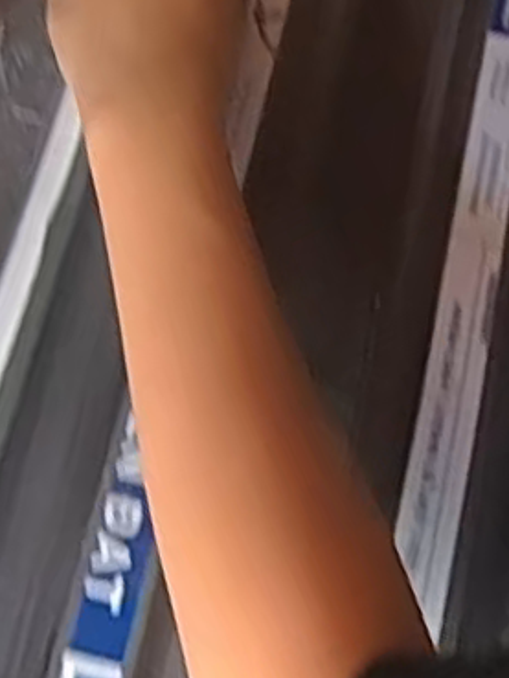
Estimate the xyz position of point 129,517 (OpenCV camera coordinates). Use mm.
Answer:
(-44, 62, 378)

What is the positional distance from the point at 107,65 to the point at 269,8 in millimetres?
99

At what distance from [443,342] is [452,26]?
0.481 feet

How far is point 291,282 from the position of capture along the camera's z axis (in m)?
0.42

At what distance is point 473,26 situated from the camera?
0.45 m

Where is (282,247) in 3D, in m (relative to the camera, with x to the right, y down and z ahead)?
(0.011, -0.037, 0.425)

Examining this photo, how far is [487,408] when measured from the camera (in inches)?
15.40

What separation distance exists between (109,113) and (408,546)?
0.602ft

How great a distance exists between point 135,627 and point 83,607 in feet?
0.06

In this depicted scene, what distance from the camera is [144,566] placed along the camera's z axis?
0.37 metres

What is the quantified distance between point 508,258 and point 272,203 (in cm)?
9.4

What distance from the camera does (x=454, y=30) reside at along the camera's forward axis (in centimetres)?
45.2

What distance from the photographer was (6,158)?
1.475 feet

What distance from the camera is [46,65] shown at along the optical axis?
1.547 feet

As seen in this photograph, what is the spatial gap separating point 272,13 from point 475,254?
0.14 meters

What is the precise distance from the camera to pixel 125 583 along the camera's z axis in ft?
1.22

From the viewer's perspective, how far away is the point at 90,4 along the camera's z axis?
0.41 m

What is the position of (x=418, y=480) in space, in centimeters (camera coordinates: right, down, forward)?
(5.7, 4.9, 38.4)
